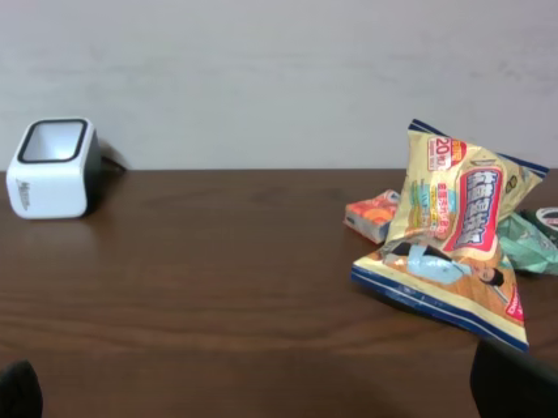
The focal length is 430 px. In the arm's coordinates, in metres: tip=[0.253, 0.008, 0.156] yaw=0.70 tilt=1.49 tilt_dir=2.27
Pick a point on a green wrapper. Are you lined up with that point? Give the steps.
Green wrapper: pixel (536, 248)
Spot straight below the gripper: below the picture
Error right in the picture: about 0.255 m
Error up in the picture: about 0.253 m
Picture right, in the arm's axes = (cos(yaw), sin(yaw)) = (cos(0.70), sin(0.70)) = (0.765, 0.644)
Picture up, in the arm's axes = (-sin(yaw), cos(yaw)) = (-0.644, 0.765)
Move = error right * picture right + error up * picture up = 0.255 * (0.765, 0.644) + 0.253 * (-0.644, 0.765) = (0.032, 0.358) m
Goal = tip + move = (0.253, 0.008) + (0.032, 0.358) = (0.285, 0.366) m
Length of the move = sqrt(0.032^2 + 0.358^2) = 0.359 m
Lined up (within 0.02 m)? 0.359 >= 0.02, so no
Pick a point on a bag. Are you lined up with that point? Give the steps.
Bag: pixel (461, 224)
Spot straight below the gripper: below the picture
Error right in the picture: about 0.180 m
Error up in the picture: about 0.248 m
Picture right, in the arm's axes = (cos(yaw), sin(yaw)) = (cos(0.70), sin(0.70)) = (0.765, 0.644)
Picture up, in the arm's axes = (-sin(yaw), cos(yaw)) = (-0.644, 0.765)
Move = error right * picture right + error up * picture up = 0.180 * (0.765, 0.644) + 0.248 * (-0.644, 0.765) = (-0.022, 0.306) m
Goal = tip + move = (0.253, 0.008) + (-0.022, 0.306) = (0.231, 0.314) m
Length of the move = sqrt((-0.022)^2 + 0.306^2) = 0.307 m
Lined up (within 0.02 m)? 0.307 >= 0.02, so no
